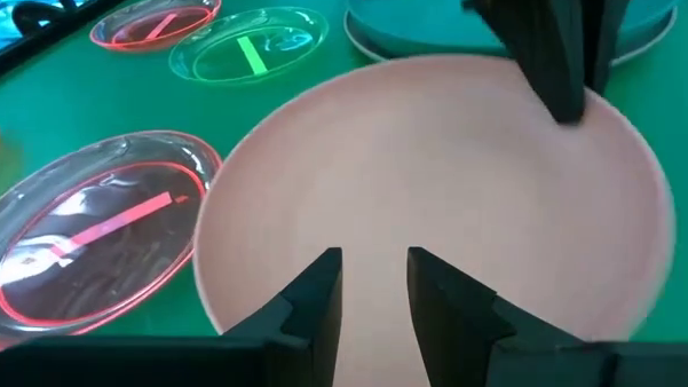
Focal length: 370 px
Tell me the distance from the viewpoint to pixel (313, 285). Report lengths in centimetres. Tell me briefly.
Maybe 7.7 cm.
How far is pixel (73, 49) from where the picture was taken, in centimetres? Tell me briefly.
Depth: 43.1 cm.
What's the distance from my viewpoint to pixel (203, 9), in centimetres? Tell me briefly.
That's 45.3 cm.
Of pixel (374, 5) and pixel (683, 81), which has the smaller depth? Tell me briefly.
It's pixel (683, 81).
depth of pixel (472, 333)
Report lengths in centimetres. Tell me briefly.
Maybe 6.5 cm.
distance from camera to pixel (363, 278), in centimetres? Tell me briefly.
Somewhere near 17.3 cm.
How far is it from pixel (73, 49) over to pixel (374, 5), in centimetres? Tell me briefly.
35.8 cm or so.
